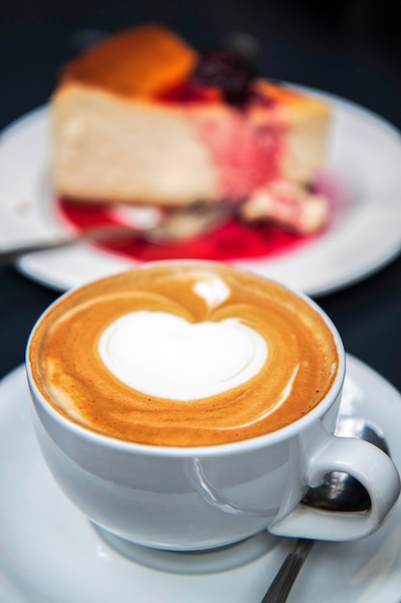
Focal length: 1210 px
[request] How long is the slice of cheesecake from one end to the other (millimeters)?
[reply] 115 millimeters.
